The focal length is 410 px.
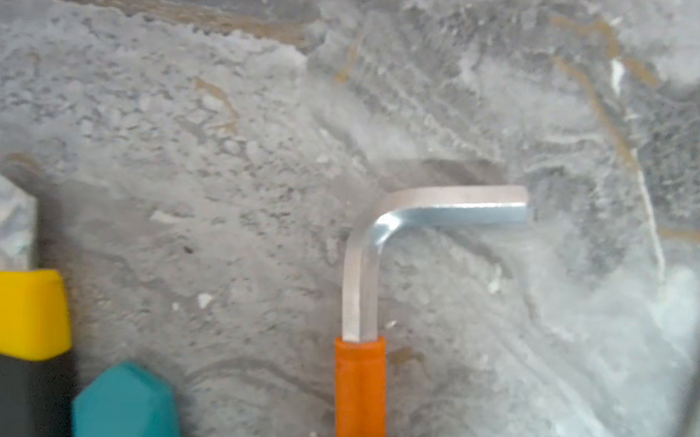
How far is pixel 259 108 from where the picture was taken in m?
0.101

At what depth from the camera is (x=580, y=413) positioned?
0.095 meters

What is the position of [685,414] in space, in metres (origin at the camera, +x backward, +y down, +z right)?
(-0.093, 0.044, 0.081)

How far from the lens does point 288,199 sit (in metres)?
0.101

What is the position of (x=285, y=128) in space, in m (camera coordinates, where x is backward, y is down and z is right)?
(-0.101, -0.020, -0.016)

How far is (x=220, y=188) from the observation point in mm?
102

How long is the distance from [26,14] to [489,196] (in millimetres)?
122

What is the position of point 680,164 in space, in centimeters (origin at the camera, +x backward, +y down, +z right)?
(-9.4, -1.2, 7.8)

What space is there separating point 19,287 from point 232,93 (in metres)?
0.064

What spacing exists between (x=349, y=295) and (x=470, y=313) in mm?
30

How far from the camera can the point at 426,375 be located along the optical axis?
9.8 centimetres

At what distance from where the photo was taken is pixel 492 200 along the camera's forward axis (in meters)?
0.093

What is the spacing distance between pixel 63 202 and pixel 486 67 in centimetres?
11.0

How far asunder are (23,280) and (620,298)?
0.140 metres

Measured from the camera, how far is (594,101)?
95 mm

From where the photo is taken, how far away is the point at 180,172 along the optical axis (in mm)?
103

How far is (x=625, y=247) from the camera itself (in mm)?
95

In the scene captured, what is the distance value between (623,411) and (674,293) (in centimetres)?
2.9
